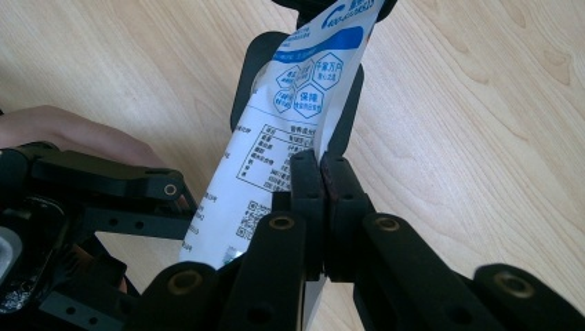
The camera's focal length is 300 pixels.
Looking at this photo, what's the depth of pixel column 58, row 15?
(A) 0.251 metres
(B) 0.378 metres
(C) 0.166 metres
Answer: (A) 0.251 metres
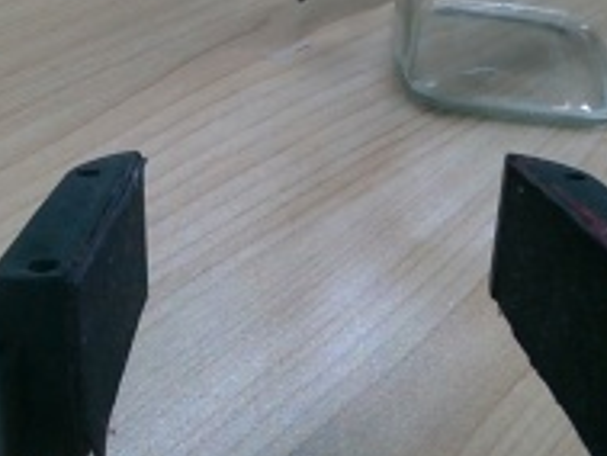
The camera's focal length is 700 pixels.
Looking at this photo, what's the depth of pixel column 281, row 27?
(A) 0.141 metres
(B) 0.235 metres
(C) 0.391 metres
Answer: (B) 0.235 metres
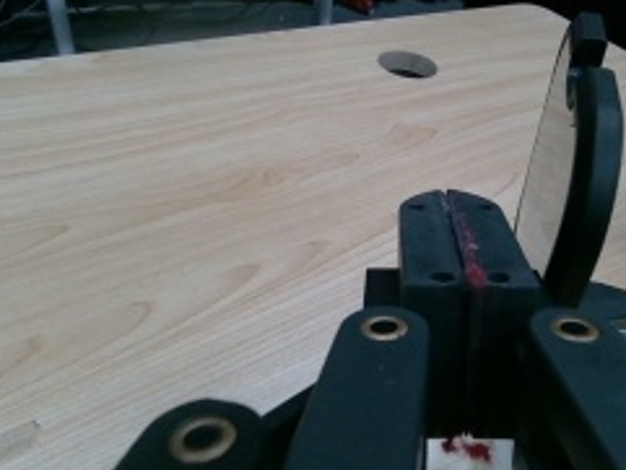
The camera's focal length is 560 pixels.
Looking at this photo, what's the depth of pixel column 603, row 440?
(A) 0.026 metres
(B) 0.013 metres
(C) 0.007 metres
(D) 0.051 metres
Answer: (D) 0.051 metres
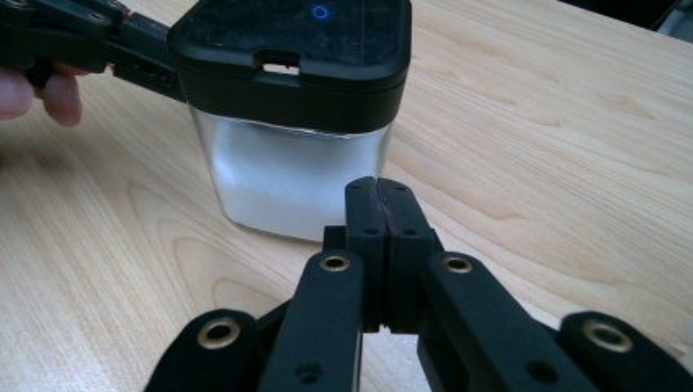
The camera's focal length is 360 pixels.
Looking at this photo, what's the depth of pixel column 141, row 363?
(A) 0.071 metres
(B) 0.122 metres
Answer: (B) 0.122 metres
